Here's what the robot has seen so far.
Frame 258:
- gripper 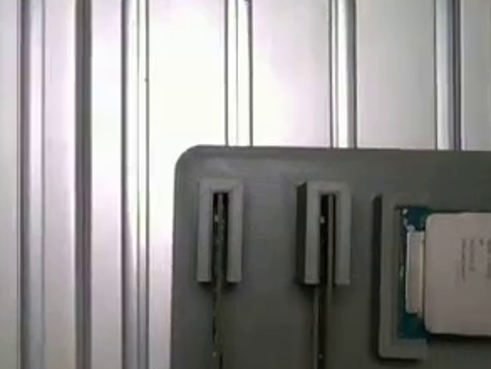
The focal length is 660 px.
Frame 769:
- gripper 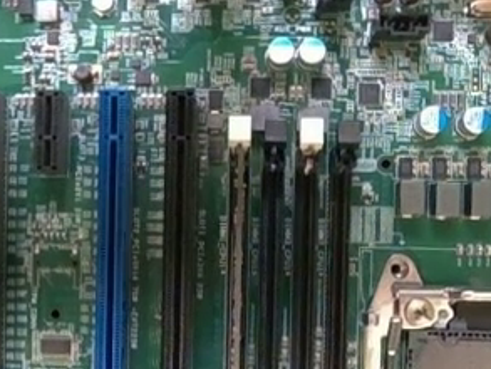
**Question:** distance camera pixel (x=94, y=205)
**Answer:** 208mm

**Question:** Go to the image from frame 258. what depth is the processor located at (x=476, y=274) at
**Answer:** 233mm

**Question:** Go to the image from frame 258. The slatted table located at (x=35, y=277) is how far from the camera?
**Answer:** 246mm

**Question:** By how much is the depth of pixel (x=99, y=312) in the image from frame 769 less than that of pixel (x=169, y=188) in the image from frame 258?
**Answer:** 53mm

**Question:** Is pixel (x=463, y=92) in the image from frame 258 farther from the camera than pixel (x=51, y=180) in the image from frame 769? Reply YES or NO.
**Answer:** YES

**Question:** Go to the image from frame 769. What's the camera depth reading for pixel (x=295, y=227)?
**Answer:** 205mm

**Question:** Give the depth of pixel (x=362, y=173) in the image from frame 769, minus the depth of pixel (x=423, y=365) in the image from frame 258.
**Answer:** -32mm

